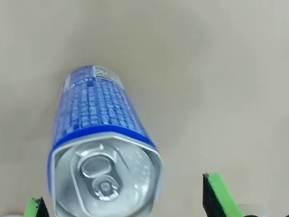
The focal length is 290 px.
Please tell me the depth of point column 258, row 133 as seen from the camera. Answer in cm. No need to be exact. Answer in JSON. Answer: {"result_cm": 29}
Which of the two, the can at pixel column 101, row 159 or point column 5, row 126, is further from the camera? Answer in JSON. Answer: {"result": "point column 5, row 126"}
Depth comparison between point column 82, row 205 and point column 258, row 179: which is farther? Answer in JSON. Answer: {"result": "point column 258, row 179"}
how far is point column 5, row 126 from the can at pixel column 101, row 159 in real life
Answer in cm. No need to be exact. Answer in JSON. Answer: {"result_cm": 16}
How far does the camera sit from point column 113, row 106, in cm? No need to be exact. Answer in JSON. Answer: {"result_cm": 14}
Estimate depth: point column 33, row 161. Answer in cm. No need to be exact. Answer in JSON. Answer: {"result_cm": 25}
